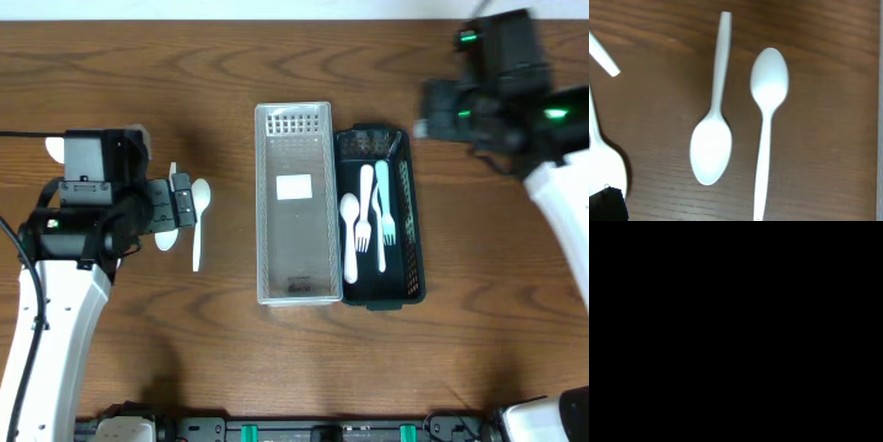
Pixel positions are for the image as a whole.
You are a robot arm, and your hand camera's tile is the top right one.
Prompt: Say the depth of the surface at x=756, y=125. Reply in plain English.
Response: In camera coordinates, the surface at x=756, y=125 has a depth of 28.0 centimetres.

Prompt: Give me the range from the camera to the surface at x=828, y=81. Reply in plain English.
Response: The surface at x=828, y=81 is at a depth of 28.5 centimetres.

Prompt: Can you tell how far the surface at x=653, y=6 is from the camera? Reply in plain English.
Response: From where the picture was taken, the surface at x=653, y=6 is about 28.5 centimetres away.

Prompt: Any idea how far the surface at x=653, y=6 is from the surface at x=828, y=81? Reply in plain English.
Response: The actual distance between the surface at x=653, y=6 and the surface at x=828, y=81 is close to 19.3 centimetres.

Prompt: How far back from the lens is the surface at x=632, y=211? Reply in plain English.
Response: The camera sees the surface at x=632, y=211 at a depth of 27.1 centimetres.

